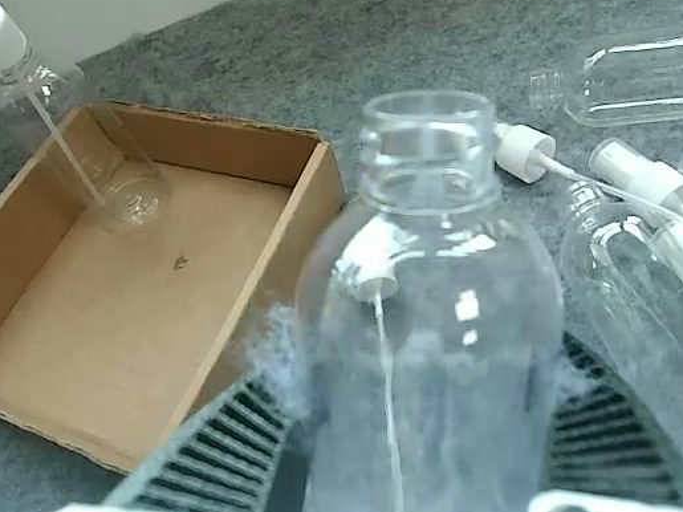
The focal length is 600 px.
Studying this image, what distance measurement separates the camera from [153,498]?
0.09 meters

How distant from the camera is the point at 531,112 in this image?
0.987 ft

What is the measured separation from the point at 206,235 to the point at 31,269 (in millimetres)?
93

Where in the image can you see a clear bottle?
(429,322)

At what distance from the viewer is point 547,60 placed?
12.48 inches

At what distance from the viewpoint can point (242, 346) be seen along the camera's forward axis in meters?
0.23

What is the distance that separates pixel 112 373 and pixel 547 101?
24.8cm

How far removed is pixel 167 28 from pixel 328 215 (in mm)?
224

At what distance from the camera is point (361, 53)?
35.5 centimetres

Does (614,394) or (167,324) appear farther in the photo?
(167,324)

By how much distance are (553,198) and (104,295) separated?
222 mm

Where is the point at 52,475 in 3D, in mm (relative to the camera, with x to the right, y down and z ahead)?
(-122, 93, 258)

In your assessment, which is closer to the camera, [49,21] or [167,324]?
[167,324]

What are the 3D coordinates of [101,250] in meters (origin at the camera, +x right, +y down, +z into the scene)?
(-0.126, -0.003, 0.318)

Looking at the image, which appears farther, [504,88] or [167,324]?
[504,88]

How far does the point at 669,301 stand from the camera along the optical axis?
23.4cm

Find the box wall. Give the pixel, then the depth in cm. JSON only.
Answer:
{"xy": [300, 235], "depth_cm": 26.0}

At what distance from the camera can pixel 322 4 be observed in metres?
0.39

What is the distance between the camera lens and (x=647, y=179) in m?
0.24
